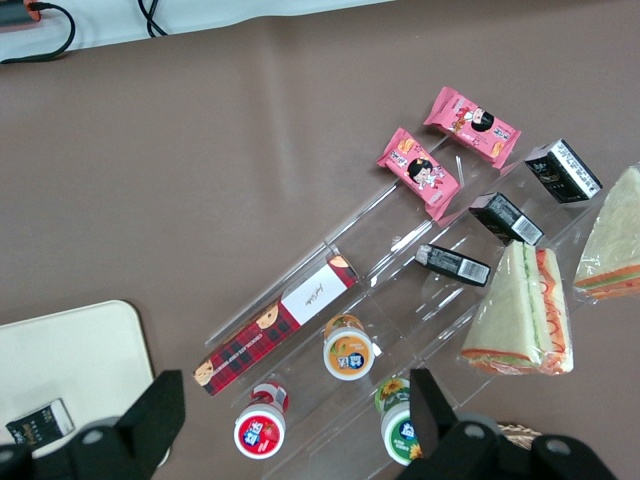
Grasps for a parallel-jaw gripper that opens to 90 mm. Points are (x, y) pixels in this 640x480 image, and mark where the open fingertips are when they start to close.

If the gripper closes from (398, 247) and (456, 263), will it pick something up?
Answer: No

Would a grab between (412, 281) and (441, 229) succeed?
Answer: Yes

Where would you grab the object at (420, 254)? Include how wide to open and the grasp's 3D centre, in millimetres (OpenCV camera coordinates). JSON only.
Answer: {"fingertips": [[432, 288], [456, 237]], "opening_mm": 69, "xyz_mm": [145, 27, 466]}

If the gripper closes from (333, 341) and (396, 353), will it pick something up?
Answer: No

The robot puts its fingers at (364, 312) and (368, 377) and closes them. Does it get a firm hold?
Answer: Yes

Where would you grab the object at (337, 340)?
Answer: [[315, 352], [379, 341]]

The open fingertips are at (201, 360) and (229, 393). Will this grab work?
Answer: No

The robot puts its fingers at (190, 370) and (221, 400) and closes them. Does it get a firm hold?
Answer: No

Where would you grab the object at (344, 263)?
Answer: [[262, 301], [293, 339]]

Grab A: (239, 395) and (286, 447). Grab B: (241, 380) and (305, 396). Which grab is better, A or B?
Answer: A

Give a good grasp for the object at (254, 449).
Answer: [[231, 411], [294, 431]]

